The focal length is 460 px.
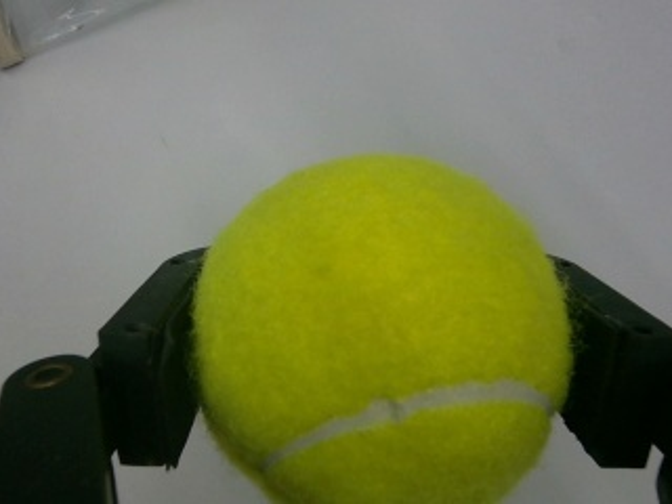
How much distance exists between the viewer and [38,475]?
48 millimetres

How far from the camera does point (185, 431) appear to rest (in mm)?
76

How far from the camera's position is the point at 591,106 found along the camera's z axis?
0.172 meters

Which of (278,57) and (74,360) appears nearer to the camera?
(74,360)

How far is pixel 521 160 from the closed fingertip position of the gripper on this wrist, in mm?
90

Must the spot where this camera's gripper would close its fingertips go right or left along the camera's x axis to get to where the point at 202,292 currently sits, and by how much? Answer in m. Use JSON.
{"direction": "left", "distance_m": 0.028}

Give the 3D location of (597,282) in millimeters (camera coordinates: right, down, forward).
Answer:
(48, 6, 84)

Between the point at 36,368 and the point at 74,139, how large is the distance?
0.430 feet

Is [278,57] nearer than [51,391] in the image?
No

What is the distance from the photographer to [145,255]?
0.155 metres

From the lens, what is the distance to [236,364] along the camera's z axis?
0.065 metres

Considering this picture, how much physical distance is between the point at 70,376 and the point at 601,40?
0.210 m

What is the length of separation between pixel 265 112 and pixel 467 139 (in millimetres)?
76

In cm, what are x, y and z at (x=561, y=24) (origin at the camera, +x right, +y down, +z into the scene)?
(9.0, -9.1, 18.3)

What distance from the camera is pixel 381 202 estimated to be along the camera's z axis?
0.067 metres

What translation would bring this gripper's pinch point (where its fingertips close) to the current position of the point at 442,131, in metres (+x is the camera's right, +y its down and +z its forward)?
(0.032, -0.051, 0.056)

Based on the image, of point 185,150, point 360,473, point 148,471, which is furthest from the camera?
point 185,150

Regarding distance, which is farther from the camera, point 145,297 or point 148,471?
point 148,471

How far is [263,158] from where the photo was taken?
166 mm

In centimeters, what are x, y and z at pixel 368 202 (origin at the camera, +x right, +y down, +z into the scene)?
(0.5, -0.7, 6.7)

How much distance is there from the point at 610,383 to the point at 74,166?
175mm

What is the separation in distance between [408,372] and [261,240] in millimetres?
29

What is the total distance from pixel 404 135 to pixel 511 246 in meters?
0.107

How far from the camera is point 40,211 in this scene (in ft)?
0.525

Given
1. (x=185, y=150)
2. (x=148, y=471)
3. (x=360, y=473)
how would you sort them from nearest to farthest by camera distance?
(x=360, y=473) < (x=148, y=471) < (x=185, y=150)

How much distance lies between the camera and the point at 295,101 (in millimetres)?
172

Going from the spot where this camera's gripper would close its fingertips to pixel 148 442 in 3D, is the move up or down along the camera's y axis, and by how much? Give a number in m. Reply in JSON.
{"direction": "down", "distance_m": 0.023}
